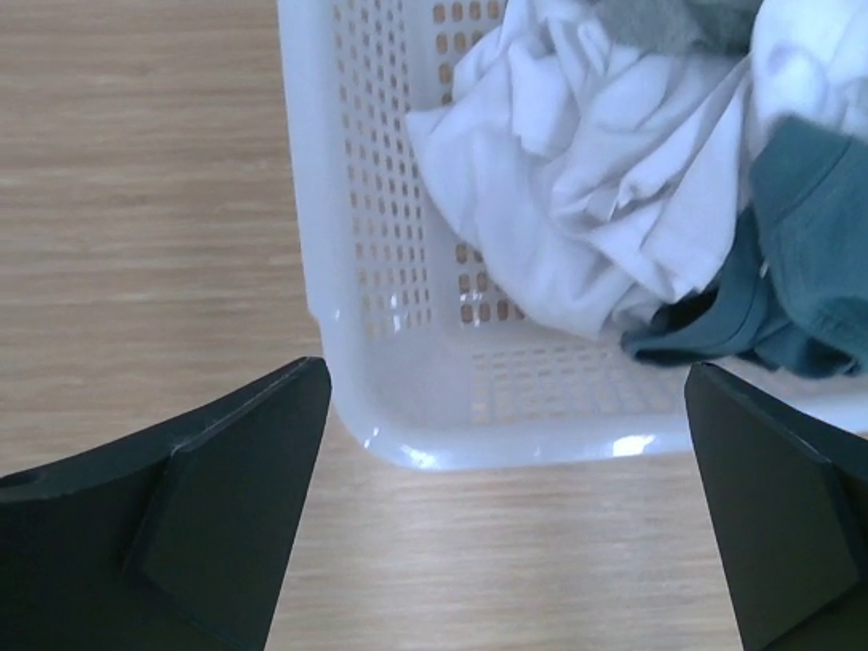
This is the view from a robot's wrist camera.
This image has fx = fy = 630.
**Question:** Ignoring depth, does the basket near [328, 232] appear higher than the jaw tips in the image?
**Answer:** Yes.

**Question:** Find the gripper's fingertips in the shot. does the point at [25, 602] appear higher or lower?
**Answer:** In the shot, the point at [25, 602] appears lower than the gripper's fingertips.

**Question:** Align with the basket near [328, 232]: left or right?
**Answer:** Left, I think.

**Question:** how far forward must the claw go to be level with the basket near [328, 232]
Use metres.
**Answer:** 0.083 m or so.

